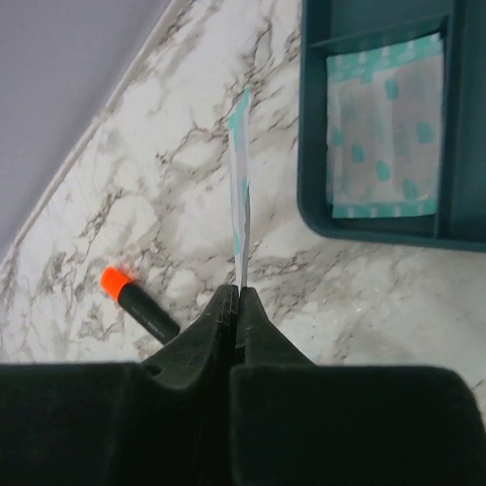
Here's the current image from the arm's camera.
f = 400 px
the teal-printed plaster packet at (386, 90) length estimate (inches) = 4
